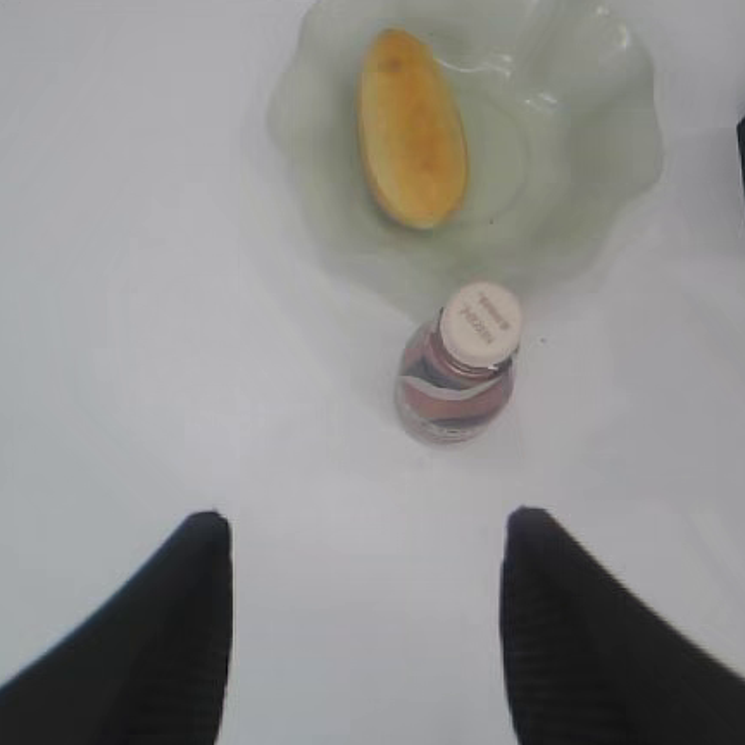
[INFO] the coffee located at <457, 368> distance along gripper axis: 9 inches.
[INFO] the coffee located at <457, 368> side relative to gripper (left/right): Right.
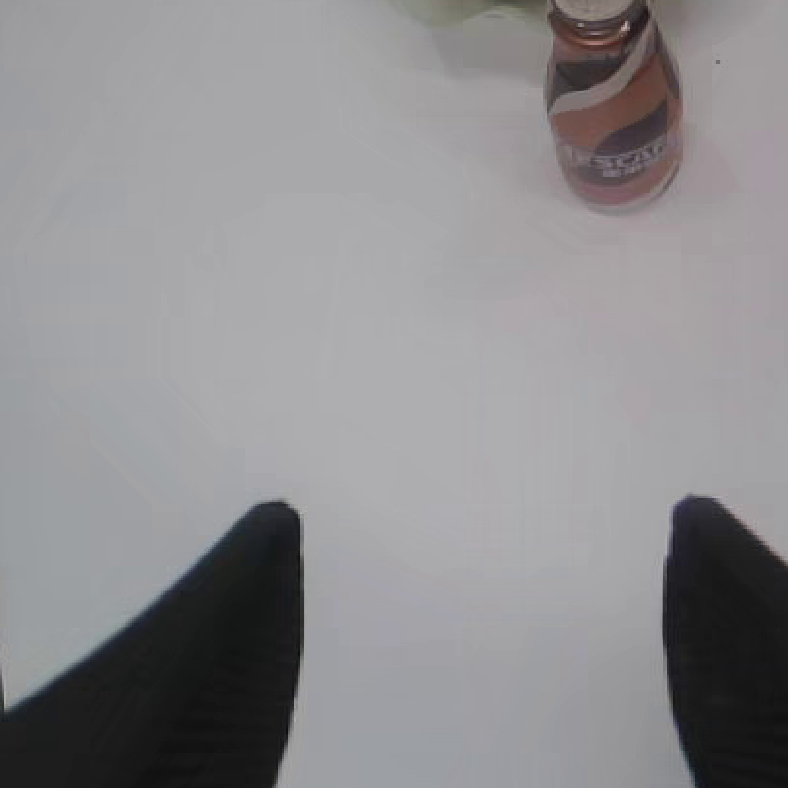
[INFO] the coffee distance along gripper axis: 11 inches.
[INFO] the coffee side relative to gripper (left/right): Right.
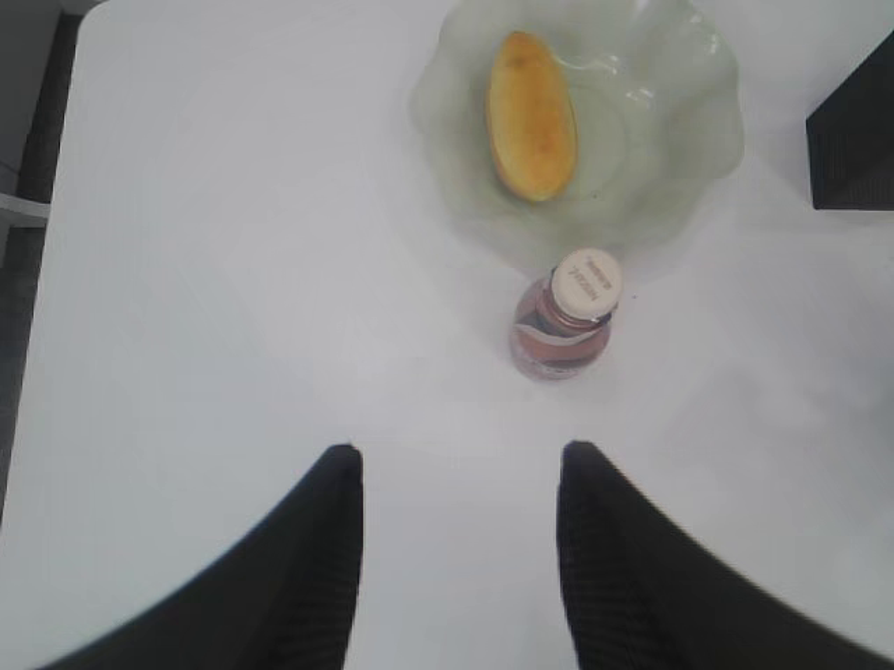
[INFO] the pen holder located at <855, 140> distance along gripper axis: 14 inches.
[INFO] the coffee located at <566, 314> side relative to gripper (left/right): Right.
